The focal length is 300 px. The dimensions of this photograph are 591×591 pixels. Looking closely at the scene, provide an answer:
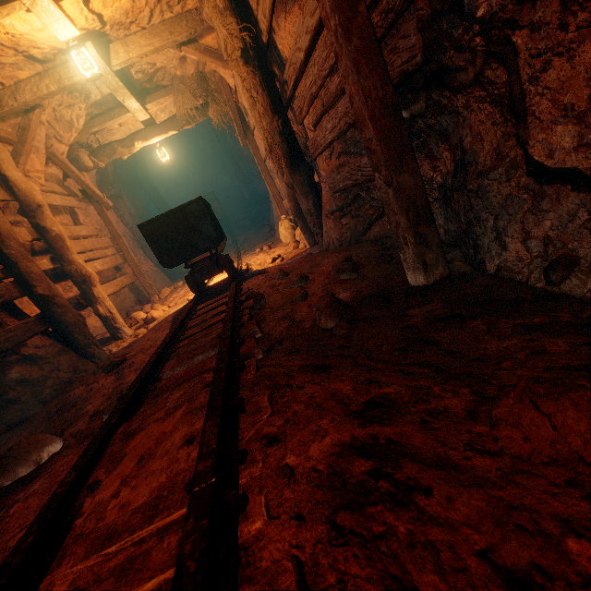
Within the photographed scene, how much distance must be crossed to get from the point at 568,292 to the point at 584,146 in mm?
677

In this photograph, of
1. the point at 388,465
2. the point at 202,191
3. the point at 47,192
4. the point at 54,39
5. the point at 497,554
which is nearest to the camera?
the point at 497,554

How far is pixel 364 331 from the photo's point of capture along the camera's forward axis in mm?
2021

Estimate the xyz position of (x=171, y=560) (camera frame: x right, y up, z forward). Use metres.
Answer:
(-0.35, -0.76, 0.84)

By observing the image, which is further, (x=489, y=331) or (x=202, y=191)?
(x=202, y=191)

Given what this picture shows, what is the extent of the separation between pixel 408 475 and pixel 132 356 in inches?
134

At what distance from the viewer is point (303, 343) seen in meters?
2.30

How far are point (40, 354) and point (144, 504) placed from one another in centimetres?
398

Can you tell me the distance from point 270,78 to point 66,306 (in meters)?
4.39

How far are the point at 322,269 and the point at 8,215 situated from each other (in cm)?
562

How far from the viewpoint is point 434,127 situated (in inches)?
94.7

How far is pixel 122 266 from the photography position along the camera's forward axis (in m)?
8.72

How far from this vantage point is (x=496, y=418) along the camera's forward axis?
0.87m

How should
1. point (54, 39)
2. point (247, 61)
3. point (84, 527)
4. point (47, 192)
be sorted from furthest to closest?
point (47, 192) → point (54, 39) → point (247, 61) → point (84, 527)

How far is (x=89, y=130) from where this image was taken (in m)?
6.62

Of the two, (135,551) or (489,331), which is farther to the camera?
(489,331)

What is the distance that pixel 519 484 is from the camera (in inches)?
29.0

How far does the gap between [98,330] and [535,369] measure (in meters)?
7.72

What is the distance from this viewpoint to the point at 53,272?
19.4ft

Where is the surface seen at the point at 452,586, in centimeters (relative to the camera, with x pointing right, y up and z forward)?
(32, -59, 60)

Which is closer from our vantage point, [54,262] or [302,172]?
[302,172]

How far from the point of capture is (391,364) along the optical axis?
1.54 m

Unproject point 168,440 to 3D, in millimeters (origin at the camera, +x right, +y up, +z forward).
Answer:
(-595, -681, 1384)
